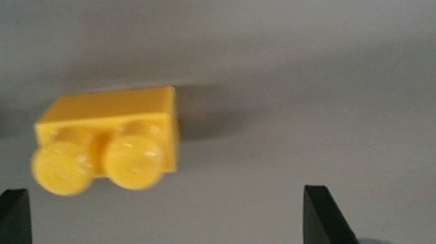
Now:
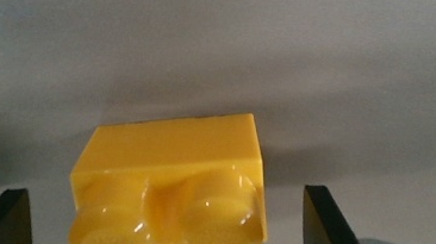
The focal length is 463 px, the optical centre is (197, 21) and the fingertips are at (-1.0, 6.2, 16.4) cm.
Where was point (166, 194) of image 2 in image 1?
[103, 138]
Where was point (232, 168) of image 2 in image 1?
[146, 119]
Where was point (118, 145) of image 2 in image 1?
[71, 107]
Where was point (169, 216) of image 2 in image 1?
[105, 153]
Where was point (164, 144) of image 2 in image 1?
[104, 106]
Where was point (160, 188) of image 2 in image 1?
[98, 135]
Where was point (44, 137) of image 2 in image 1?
[21, 104]
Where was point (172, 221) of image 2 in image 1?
[106, 157]
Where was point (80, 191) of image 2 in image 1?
[42, 136]
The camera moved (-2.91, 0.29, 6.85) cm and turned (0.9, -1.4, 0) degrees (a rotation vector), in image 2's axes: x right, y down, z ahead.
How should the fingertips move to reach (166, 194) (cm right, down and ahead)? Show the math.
Match in image 1: (103, 138)
Lens distortion: small
Without the rotation = (103, 138) rotated by (-0.9, 1.4, 0) degrees = (114, 145)
Parallax in x = 114 − 166 = -52 px
Pixels from centre = 114 − 197 = -83 px
Depth = (focal length × move right − pixels from centre × move ahead) ÷ parallax = (463 × (-2.91) − (-83) × 6.85) ÷ (-52) = (-1347.33 − (-568.55)) ÷ (-52) = -778.78 ÷ (-52) = 15.0 cm
Right of the camera = (x − centre x) × depth ÷ focal length = (166 − 197) × 15.0 ÷ 463 = -1.0 cm
Down from the camera = (y − centre y) × depth ÷ focal length = (194 − 21) × 15.0 ÷ 463 = 5.6 cm
Offset = (right, down, depth) − fingertips = (-1.0, 5.6, 15.0) − (-1.0, 6.2, 16.4) = (0.0, -0.6, -1.4) cm
Would closing now pinch that exact spot? yes
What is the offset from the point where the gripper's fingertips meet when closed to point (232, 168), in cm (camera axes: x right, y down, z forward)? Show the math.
Match in image 1: (146, 119)
Lens distortion: small
Without the rotation = (146, 119) rotated by (-0.9, 1.4, 0) degrees = (157, 126)
Parallax in x = 157 − 232 = -75 px
Pixels from centre = 157 − 197 = -40 px
Depth = (focal length × move right − pixels from centre × move ahead) ÷ parallax = (463 × (-2.91) − (-40) × 6.85) ÷ (-75) = (-1347.33 − (-274)) ÷ (-75) = -1073.33 ÷ (-75) = 14.3 cm
Right of the camera = (x − centre x) × depth ÷ focal length = (232 − 197) × 14.3 ÷ 463 = 1.1 cm
Down from the camera = (y − centre y) × depth ÷ focal length = (168 − 21) × 14.3 ÷ 463 = 4.5 cm
Offset = (right, down, depth) − fingertips = (1.1, 4.5, 14.3) − (-1.0, 6.2, 16.4) = (2.1, -1.7, -2.1) cm
Would closing now pinch that exact spot? maybe
